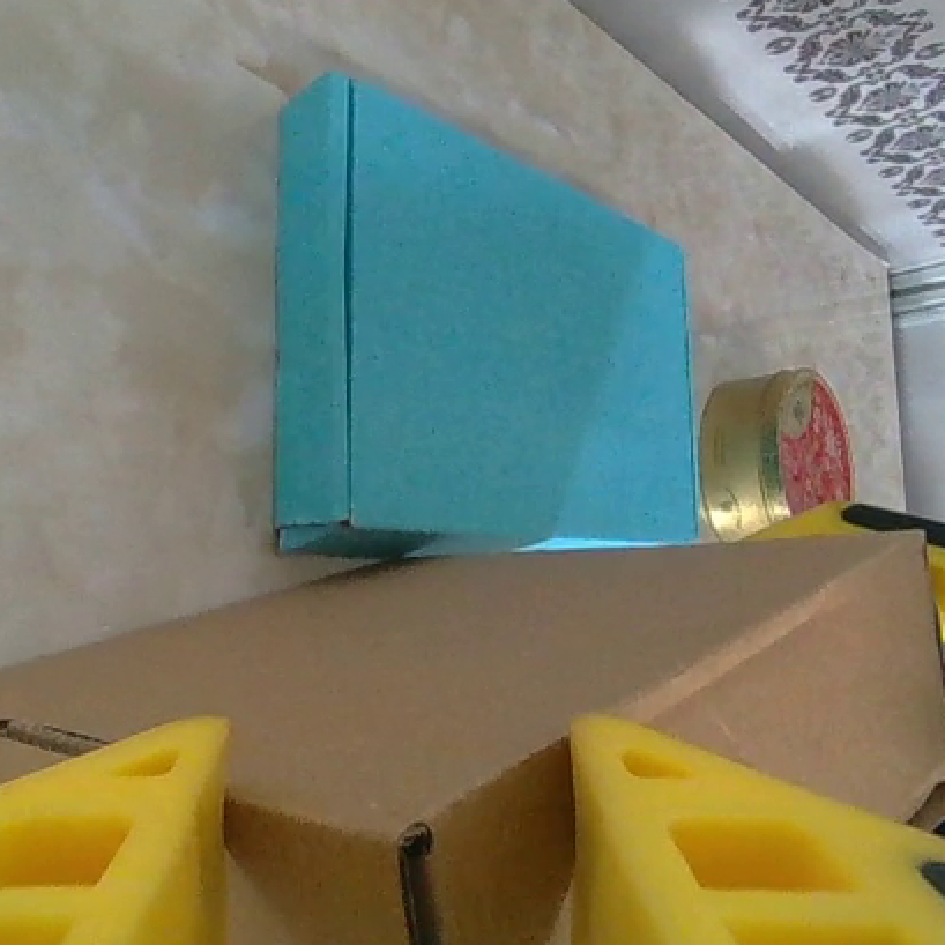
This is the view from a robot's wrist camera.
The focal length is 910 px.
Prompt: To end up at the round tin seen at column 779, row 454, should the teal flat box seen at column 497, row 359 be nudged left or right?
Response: Right.

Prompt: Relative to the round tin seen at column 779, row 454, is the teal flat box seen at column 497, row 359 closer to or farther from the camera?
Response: Closer.

